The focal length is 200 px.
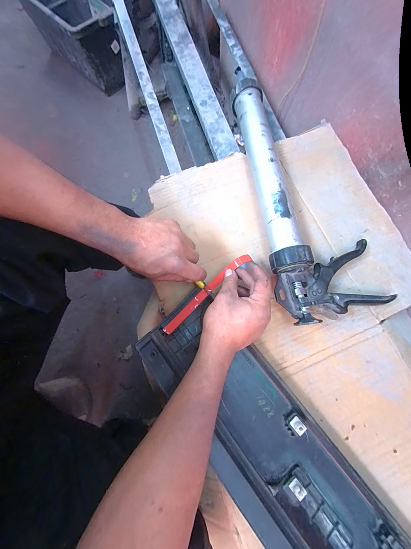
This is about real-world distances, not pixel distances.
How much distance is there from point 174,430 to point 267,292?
18.3 centimetres

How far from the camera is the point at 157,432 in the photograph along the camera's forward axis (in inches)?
7.96

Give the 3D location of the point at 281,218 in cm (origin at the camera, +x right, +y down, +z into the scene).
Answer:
(12.3, -9.0, 32.5)

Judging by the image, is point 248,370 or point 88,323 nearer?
point 248,370

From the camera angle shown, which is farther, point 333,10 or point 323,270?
point 333,10

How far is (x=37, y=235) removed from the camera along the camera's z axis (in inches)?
11.26

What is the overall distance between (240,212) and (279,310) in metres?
0.20

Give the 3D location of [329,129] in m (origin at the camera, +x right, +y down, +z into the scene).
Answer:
(0.273, -0.317, 0.442)

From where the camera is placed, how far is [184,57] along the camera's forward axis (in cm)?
50.6

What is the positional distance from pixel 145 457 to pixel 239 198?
1.320 feet

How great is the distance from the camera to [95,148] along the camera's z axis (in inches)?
34.67

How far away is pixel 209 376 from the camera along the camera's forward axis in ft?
0.73

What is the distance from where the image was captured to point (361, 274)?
357 millimetres

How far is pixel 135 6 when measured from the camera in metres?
0.84

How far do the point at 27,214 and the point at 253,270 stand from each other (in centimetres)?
27.6

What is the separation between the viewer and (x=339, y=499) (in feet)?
0.86

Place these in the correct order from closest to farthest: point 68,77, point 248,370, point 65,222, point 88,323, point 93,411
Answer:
point 65,222
point 248,370
point 93,411
point 88,323
point 68,77

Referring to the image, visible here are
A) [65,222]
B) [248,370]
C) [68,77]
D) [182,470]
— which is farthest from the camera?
[68,77]

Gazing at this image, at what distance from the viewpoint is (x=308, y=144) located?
432 mm

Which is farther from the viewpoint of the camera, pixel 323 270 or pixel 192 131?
pixel 192 131

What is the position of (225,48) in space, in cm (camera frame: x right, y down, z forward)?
(8.4, -96.1, 85.6)

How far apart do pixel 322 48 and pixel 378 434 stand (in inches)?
28.29

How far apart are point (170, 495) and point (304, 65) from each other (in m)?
0.78
